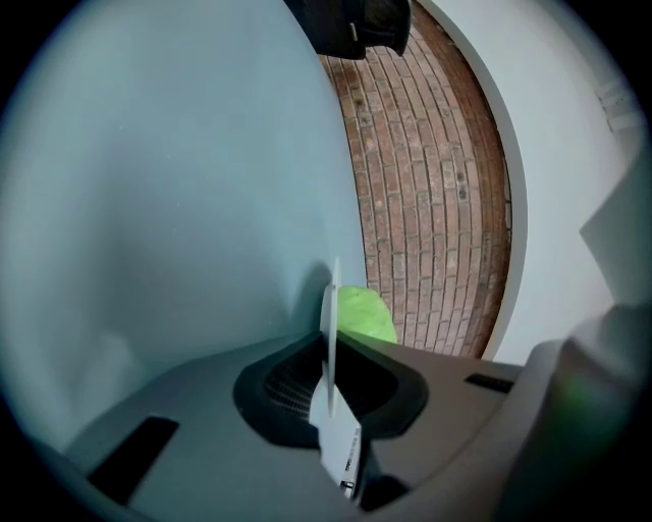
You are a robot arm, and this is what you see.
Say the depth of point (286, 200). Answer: 12.3 cm
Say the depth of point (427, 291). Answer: 59.3 cm
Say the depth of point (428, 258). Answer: 56.2 cm
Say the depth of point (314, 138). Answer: 19.1 cm
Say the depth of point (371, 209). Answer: 58.3 cm
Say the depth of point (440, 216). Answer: 51.0 cm
